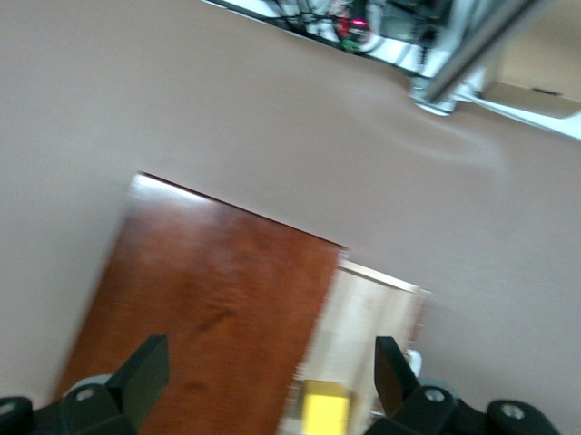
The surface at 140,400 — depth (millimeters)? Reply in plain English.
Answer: Seen from the camera, the surface at 140,400 lies at a depth of 126mm.
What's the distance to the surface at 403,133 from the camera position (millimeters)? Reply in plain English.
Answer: The camera is separated from the surface at 403,133 by 631mm.
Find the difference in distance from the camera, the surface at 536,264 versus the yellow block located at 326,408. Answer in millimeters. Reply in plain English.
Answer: Compared with the yellow block located at 326,408, the surface at 536,264 is farther from the lens by 175mm.
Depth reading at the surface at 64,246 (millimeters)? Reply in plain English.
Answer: From the viewpoint of this photo, the surface at 64,246 is 611mm away.
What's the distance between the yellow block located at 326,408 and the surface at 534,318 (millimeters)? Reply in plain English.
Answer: Taking depth into account, the yellow block located at 326,408 and the surface at 534,318 are 421mm apart.
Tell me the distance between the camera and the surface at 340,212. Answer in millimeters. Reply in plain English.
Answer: The distance from the camera to the surface at 340,212 comes out to 619mm.
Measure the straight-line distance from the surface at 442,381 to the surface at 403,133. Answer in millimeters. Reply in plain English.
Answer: From the surface at 442,381 to the surface at 403,133 it is 440mm.
